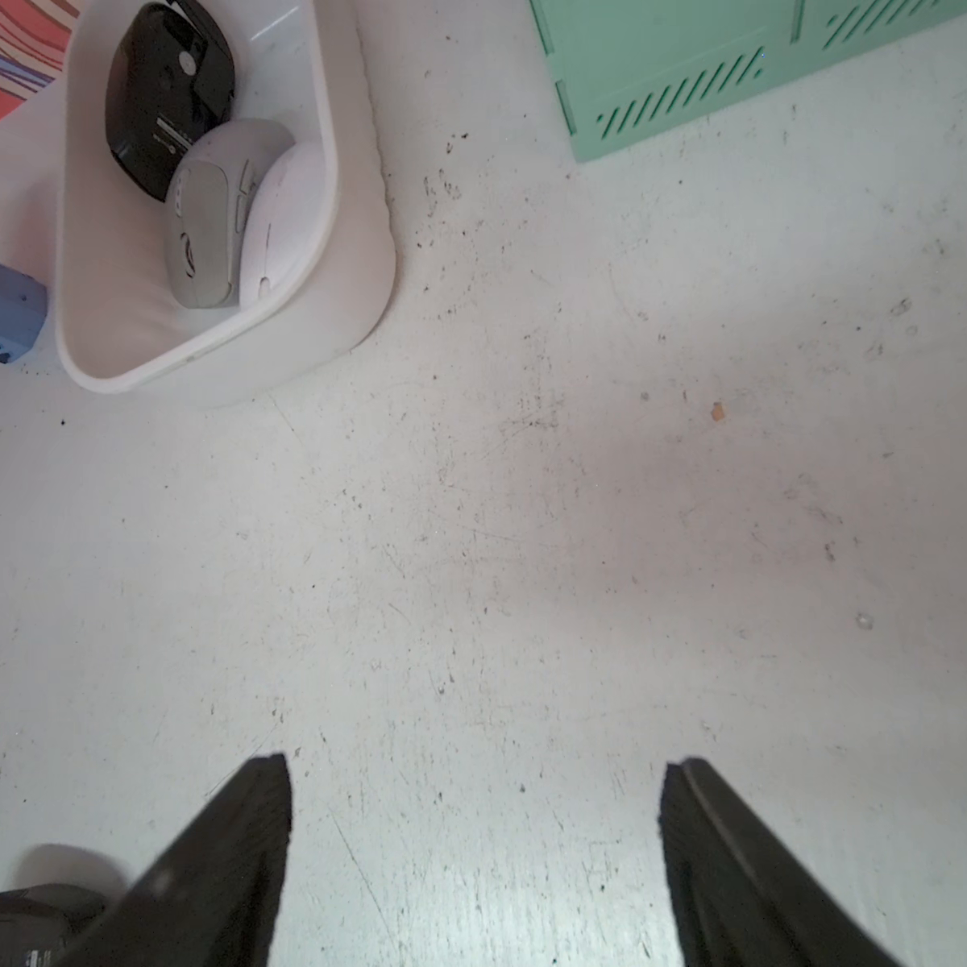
(1) For the grey mouse, what's the left/right correction for the gripper?
Solution: Left by 14.0 cm.
(2) In gripper-forward terms, how far away is the grey mouse from the tips?
Solution: 25.0 cm.
(3) How far do you have to raise or lower the gripper, in its own frame, to point straight at the grey mouse?
Solution: Up by 9.5 cm.
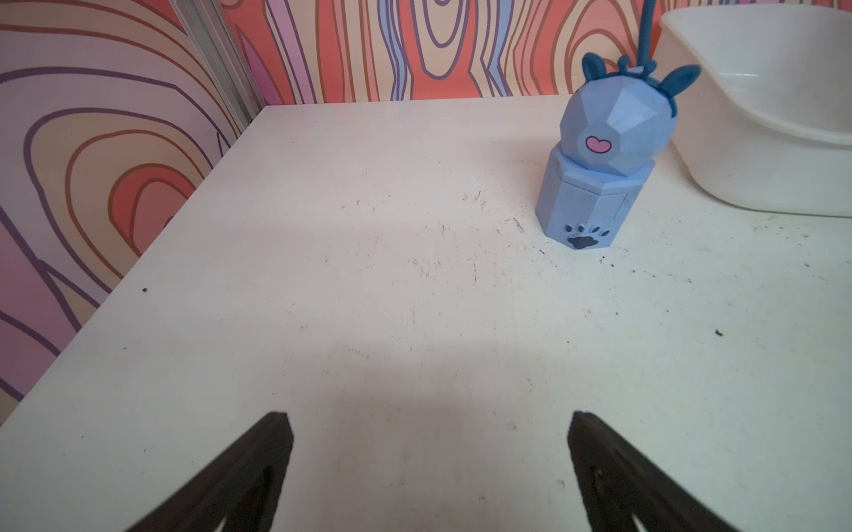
(4) For the blue paw-print holder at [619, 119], what's the left/right correction for the gripper?
Solution: Right by 10.1 cm.
(5) In gripper-forward terms, how far away is the blue paw-print holder from the tips?
Solution: 10.8 cm.
(6) How far do you have to raise or lower the gripper, in its own frame, to point straight at the blue paw-print holder?
Solution: Up by 8.0 cm.
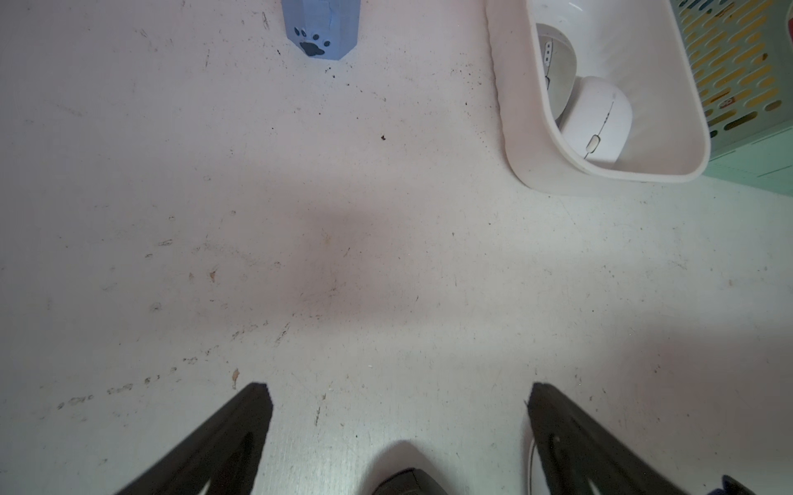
(7) For the white mouse at [599, 114], what's the left/right correction for the gripper?
Solution: Right by 18.2 cm.
(8) In gripper-forward terms, how far away is the white storage box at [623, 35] from the tips?
Solution: 29.1 cm.
(9) How far do you have to raise or lower the gripper, in its own frame, to point straight at the white storage box?
Solution: Up by 14.1 cm.
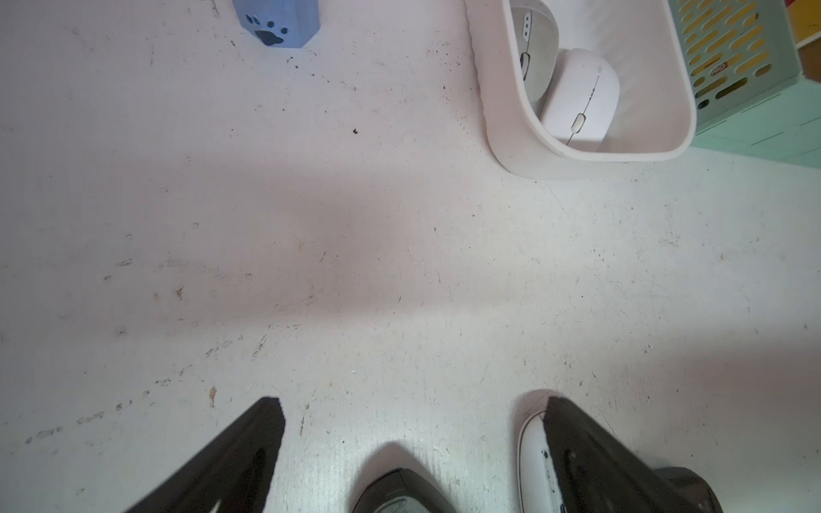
(10) For the white mouse at [583, 93], what's the left/right correction for the gripper?
Solution: Right by 14.6 cm.
(11) In gripper-forward terms, how far away is the white mouse at [583, 93] from the tips?
Solution: 21.3 cm.
(12) How far do you have to raise or lower the gripper, in its own frame, to point straight at the white mouse at [583, 93]?
Solution: Up by 9.1 cm.
